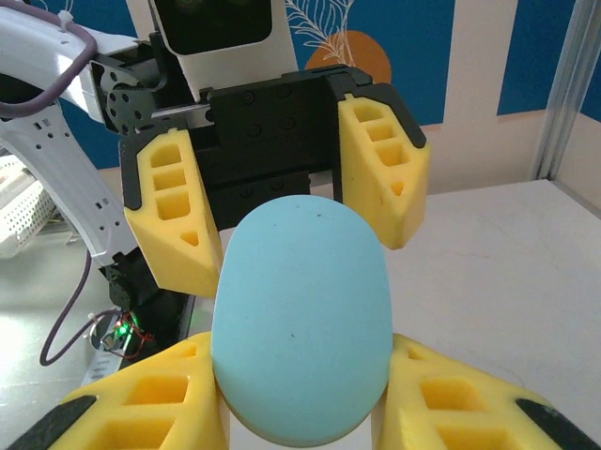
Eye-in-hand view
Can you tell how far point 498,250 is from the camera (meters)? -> 0.599 m.
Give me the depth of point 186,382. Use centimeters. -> 7.0 cm.
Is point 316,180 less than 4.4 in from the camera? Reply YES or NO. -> NO.
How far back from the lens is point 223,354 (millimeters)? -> 74 mm.
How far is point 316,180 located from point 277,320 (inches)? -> 4.8 in.
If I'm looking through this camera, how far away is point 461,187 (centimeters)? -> 81.9 cm.
